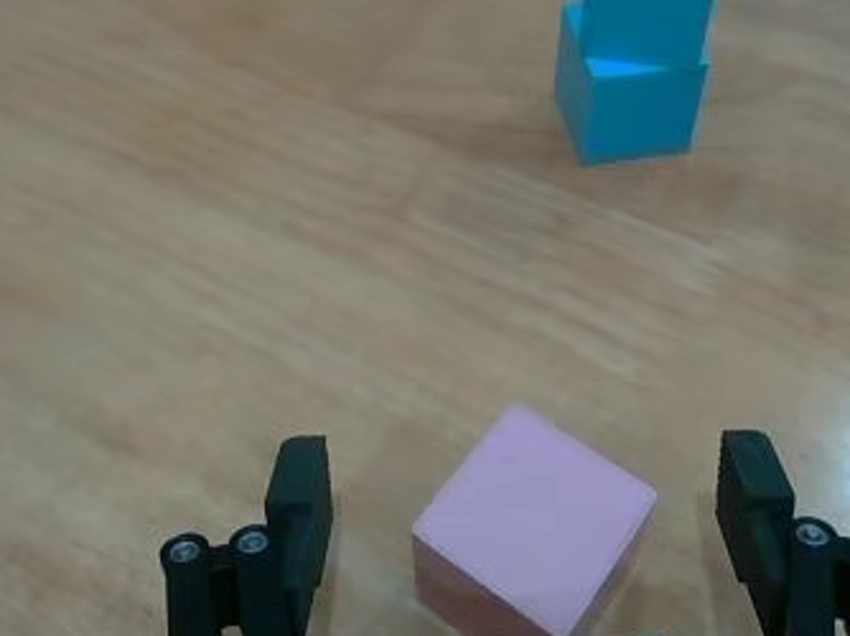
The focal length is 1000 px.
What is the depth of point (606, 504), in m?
0.166
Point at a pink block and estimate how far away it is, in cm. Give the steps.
Pixel: (533, 527)
Opposite edges: (463, 632), (581, 442)
Span in pixels = sqrt((581 - 463)^2 + (632 - 442)^2) = 224 px
Actual span: about 4.0 cm
Depth = focal length * actual span / span in pixels = 1000 * 4.0 / 224 = 17.9 cm
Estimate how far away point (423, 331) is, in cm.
22.6
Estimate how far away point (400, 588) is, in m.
0.186
